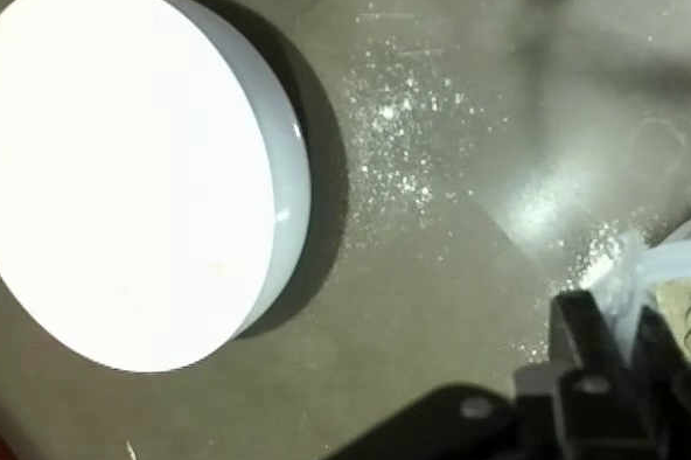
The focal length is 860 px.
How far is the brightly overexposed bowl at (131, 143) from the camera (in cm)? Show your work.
Real span ≈ 16.4 cm
Opposite edges: (11, 3), (247, 326)
Span in the image = √((247 - 11)² + (326 - 3)²) = 400 px
Distance from the camera = focal length · real span / span in the image = 860 · 16.4 / 400 = 35.3 cm
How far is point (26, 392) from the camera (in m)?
0.509
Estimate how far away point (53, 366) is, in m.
0.495
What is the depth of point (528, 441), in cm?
12.3
